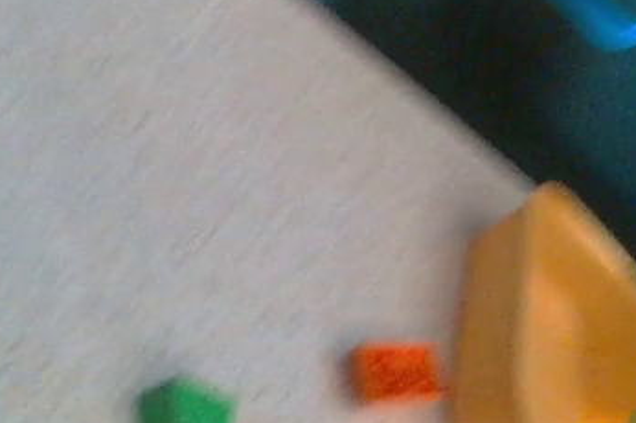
Query: Which side edge of the image is the orange brick @ (394, 372) not nearer to than the green curved brick @ (186, 418), right or left?
1. right
2. left
Result: 2. left
Query: If the orange brick @ (394, 372) tows the green curved brick @ (186, 418) behind it, which way is the pair heading in the image, right or left?
1. right
2. left
Result: 1. right
